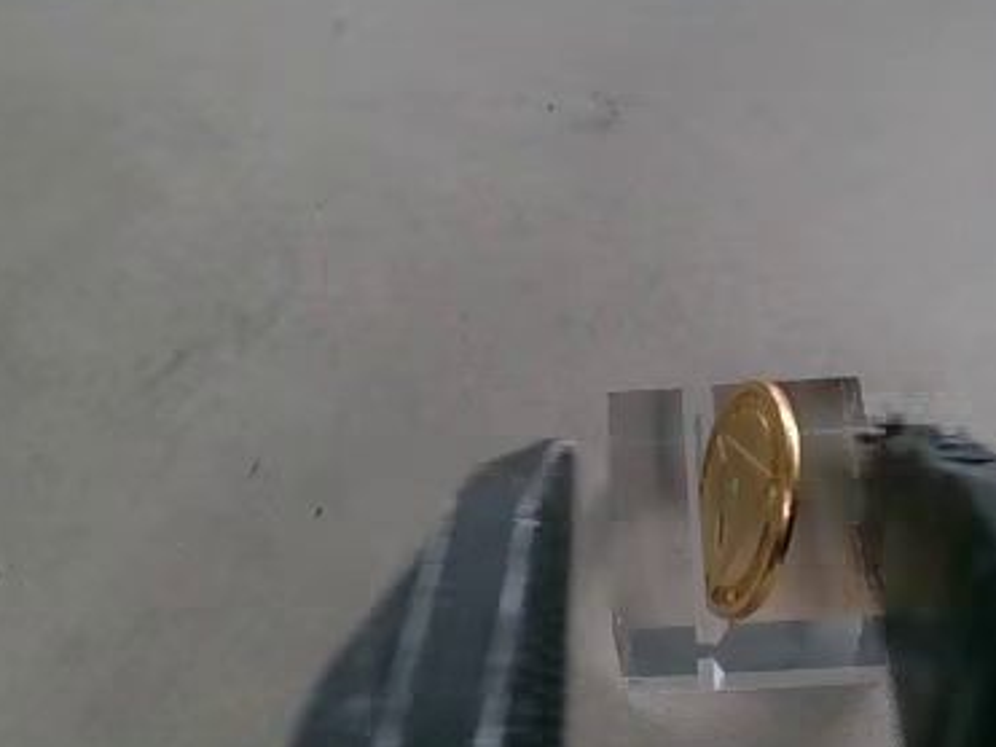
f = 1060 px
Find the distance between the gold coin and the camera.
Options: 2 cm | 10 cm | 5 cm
10 cm
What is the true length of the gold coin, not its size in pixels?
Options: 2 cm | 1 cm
2 cm
